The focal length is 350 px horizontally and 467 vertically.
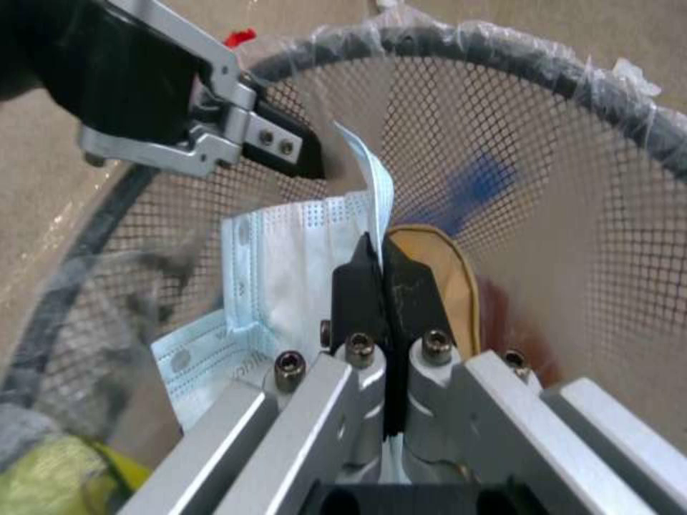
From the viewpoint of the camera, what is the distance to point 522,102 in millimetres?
140

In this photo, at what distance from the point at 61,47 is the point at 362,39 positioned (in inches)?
4.08

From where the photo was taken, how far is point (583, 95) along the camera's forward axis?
4.98 inches

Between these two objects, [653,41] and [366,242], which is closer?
[366,242]

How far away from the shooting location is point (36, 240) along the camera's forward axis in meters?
0.616

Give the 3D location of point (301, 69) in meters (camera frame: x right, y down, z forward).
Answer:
(-0.018, -0.061, 0.153)

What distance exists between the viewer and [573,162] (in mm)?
140

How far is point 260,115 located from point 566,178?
0.436 feet

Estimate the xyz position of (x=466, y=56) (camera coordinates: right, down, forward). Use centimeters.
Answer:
(4.9, -6.0, 14.0)

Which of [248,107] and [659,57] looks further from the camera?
[659,57]

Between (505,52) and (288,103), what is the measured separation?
0.092 meters

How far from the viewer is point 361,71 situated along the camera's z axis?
0.152 m

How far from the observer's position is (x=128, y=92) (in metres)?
0.116

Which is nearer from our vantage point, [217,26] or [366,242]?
[366,242]

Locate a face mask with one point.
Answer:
[286, 265]

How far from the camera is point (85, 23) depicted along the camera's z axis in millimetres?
105

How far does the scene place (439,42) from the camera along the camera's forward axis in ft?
0.462

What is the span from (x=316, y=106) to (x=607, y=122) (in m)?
0.116
